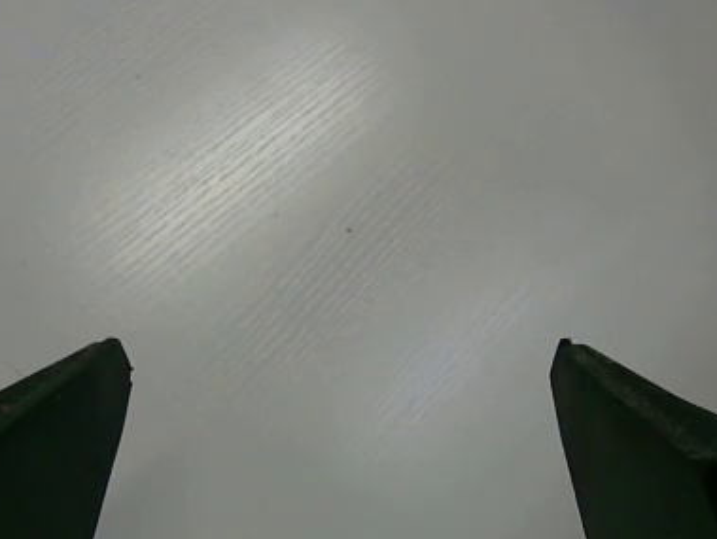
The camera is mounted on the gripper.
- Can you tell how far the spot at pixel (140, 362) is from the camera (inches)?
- roughly 13.5 in
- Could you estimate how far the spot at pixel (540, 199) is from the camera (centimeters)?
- roughly 44.3 cm
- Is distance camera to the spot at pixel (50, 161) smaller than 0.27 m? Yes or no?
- no
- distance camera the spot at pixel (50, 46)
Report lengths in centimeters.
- roughly 34.0 cm
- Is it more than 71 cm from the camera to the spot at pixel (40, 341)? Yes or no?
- no
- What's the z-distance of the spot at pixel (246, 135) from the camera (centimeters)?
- roughly 37.4 cm
